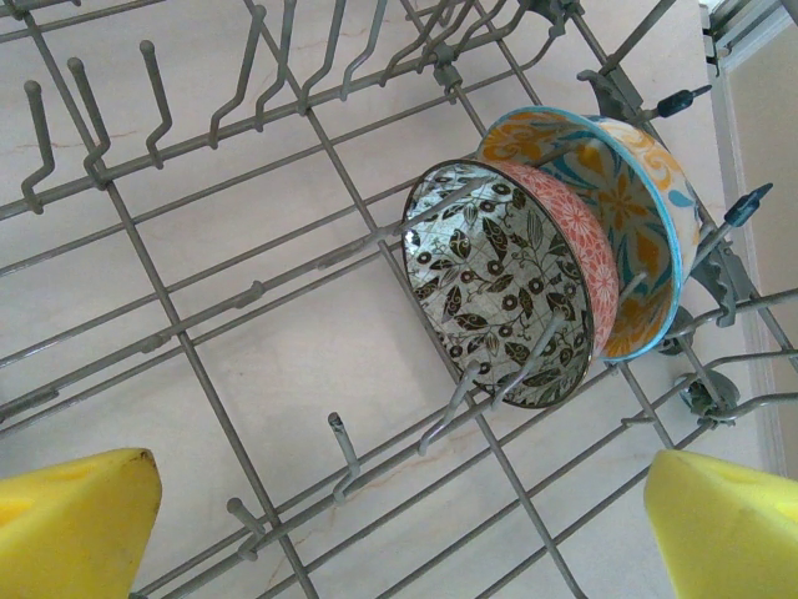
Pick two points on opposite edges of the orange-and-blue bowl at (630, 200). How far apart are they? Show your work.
True size ≈ 9.3 cm
Opposite edges: (544, 106), (675, 315)
Size in pixels = √((675 - 544)² + (315 - 106)²) = 247 px
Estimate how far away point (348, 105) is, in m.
0.312
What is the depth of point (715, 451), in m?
0.308
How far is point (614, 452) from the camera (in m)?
0.292
